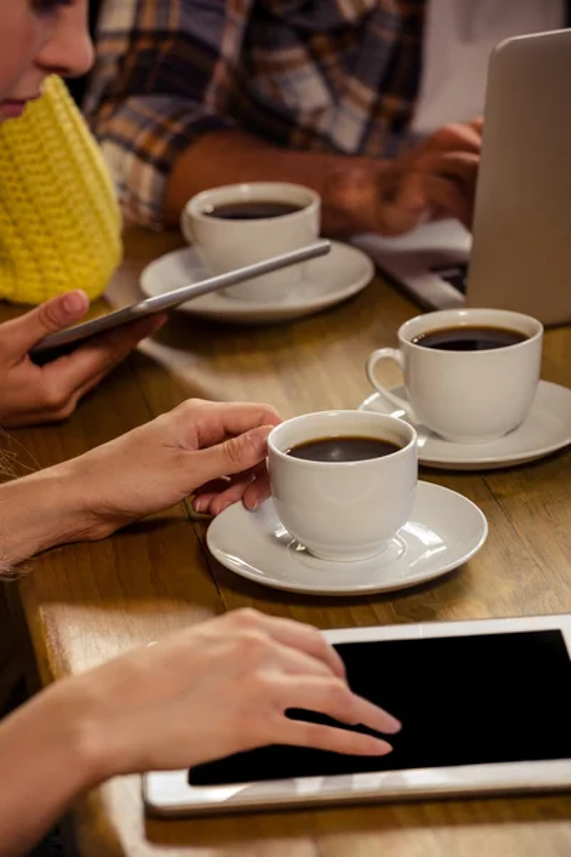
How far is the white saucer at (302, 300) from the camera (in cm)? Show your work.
Endpoints: (141, 290), (373, 278)
True size ≈ 18.2 cm
Apparent size = √((373 - 141)² + (290 - 278)²) = 232 px
Focal length ≈ 1740 px
Distance = focal length · true size / apparent size = 1740 · 18.2 / 232 = 136.5 cm
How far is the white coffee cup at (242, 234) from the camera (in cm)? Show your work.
Endpoints: (181, 229), (320, 229)
True size ≈ 10.6 cm
Apparent size = 320 - 181 = 139 px
Distance = focal length · true size / apparent size = 1740 · 10.6 / 139 = 132.7 cm
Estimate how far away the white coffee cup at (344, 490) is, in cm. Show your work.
Endpoints: (270, 484), (417, 484)
True size ≈ 8.0 cm
Apparent size = 417 - 270 = 147 px
Distance = focal length · true size / apparent size = 1740 · 8.0 / 147 = 94.7 cm
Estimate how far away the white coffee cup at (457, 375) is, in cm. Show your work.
Endpoints: (366, 372), (540, 372)
True size ≈ 10.7 cm
Apparent size = 540 - 366 = 174 px
Distance = focal length · true size / apparent size = 1740 · 10.7 / 174 = 107.0 cm
